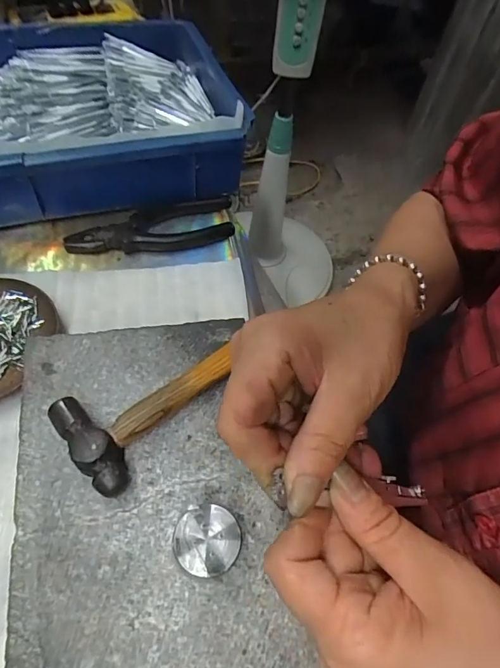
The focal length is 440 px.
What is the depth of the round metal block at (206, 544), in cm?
22.7
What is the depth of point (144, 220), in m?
0.42
